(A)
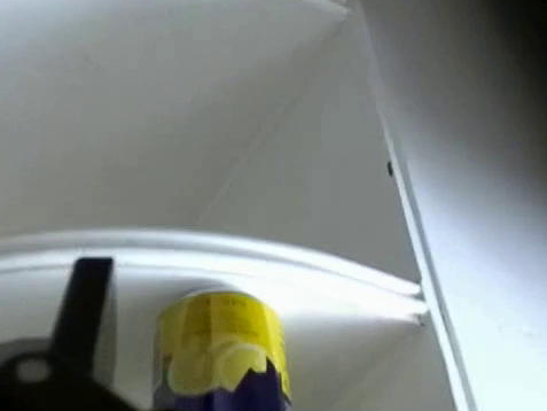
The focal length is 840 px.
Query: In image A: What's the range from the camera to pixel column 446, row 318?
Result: 39.3 cm
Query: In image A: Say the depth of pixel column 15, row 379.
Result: 11.0 cm
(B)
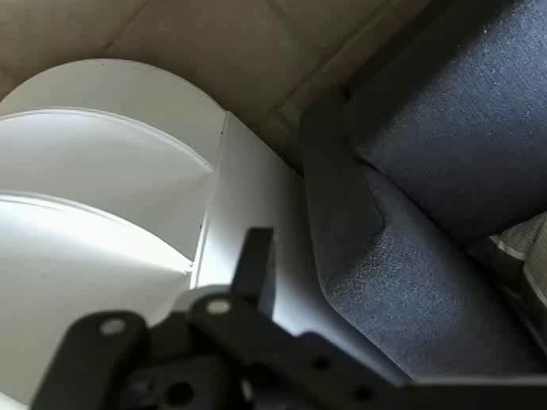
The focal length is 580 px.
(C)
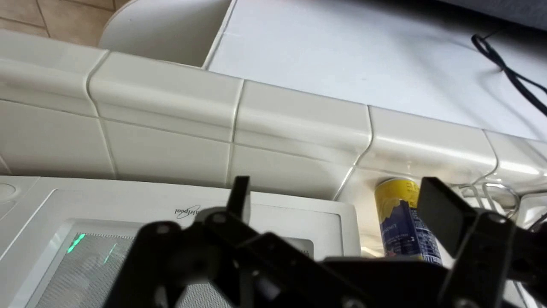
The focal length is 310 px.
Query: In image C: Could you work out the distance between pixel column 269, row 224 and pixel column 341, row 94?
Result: 18.9 cm
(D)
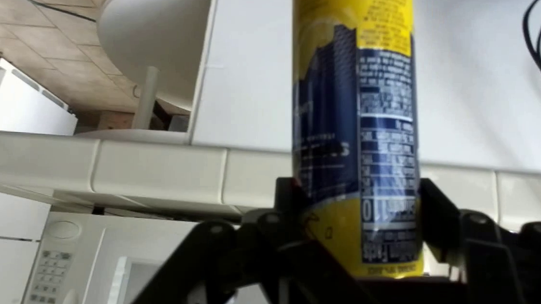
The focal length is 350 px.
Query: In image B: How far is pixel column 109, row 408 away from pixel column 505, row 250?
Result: 78.3 cm
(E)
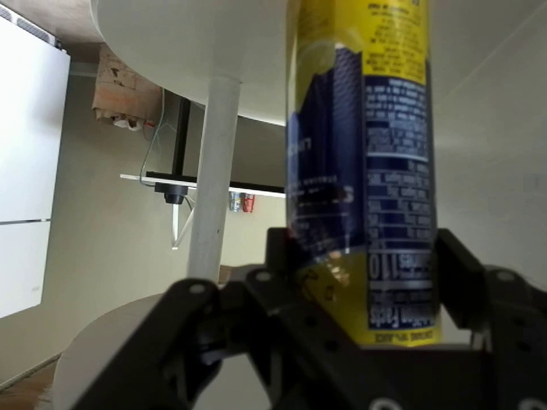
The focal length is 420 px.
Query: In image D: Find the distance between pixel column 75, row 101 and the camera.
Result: 276.3 cm
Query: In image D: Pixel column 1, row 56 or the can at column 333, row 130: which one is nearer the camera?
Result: the can at column 333, row 130
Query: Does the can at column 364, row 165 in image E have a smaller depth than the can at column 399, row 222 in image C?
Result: yep
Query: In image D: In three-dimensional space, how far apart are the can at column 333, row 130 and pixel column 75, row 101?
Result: 304.4 cm
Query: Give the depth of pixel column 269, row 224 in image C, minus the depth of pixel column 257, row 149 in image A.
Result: -20.5 cm
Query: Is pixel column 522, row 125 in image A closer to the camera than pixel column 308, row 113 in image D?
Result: nope
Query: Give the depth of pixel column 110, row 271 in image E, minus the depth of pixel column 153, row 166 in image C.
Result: 218.2 cm
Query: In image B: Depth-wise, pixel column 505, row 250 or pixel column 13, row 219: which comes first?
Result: pixel column 13, row 219
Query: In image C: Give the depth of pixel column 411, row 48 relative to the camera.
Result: 54.5 cm
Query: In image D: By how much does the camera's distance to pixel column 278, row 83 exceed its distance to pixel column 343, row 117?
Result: 32.2 cm
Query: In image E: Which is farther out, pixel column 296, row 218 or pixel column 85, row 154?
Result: pixel column 85, row 154
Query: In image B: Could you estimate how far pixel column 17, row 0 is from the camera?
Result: 106.1 cm
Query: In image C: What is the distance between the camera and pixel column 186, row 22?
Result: 61.0 cm
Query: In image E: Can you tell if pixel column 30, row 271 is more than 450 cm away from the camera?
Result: nope
